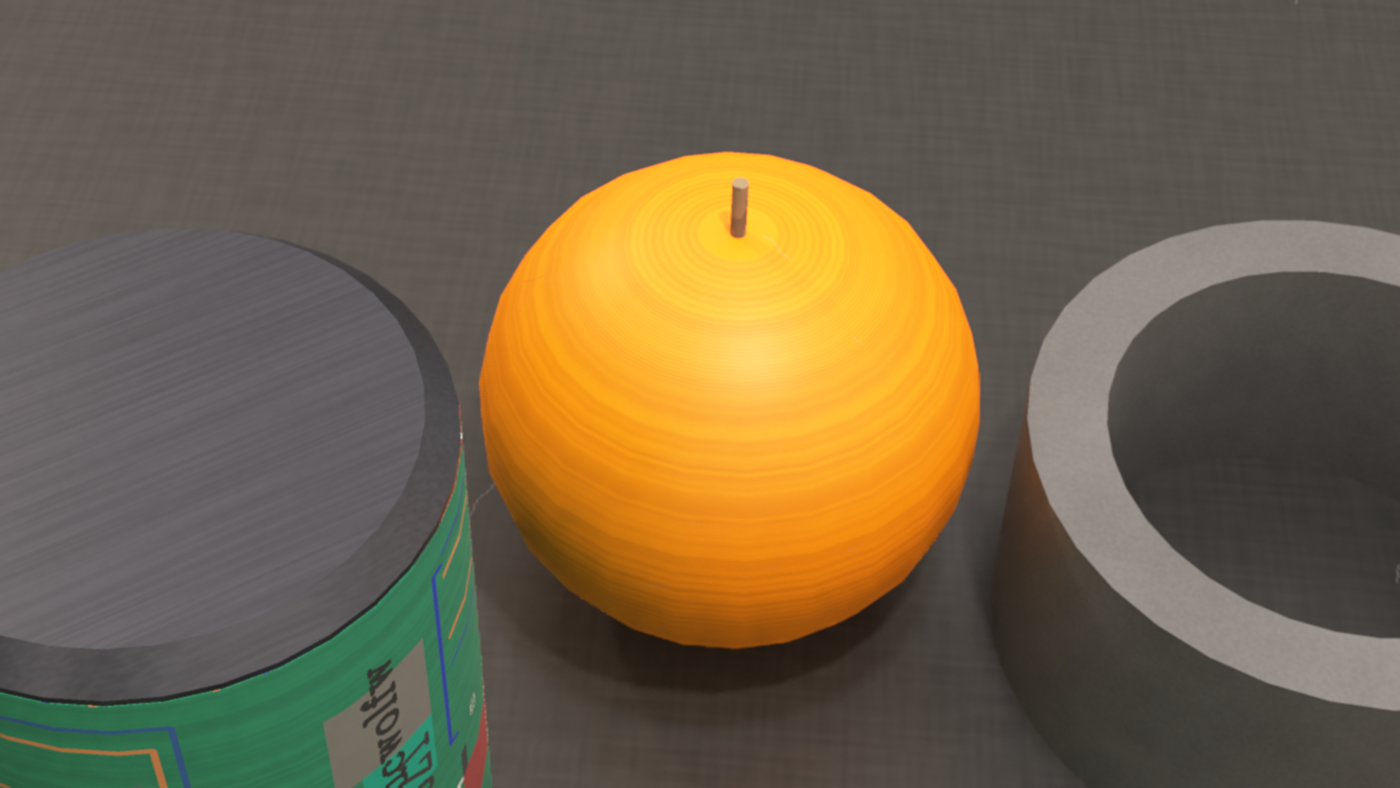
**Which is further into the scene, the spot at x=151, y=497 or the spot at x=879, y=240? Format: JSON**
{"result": "spot at x=879, y=240"}

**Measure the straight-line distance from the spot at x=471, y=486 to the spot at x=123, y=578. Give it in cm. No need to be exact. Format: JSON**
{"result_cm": 15}

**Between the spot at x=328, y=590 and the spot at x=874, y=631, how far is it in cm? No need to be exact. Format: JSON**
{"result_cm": 15}

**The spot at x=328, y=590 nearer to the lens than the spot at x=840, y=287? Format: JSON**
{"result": true}

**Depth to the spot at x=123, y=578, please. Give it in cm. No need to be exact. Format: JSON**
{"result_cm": 24}

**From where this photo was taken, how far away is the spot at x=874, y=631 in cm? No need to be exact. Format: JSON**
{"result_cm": 38}

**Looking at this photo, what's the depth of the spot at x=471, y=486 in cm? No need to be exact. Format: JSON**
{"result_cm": 40}

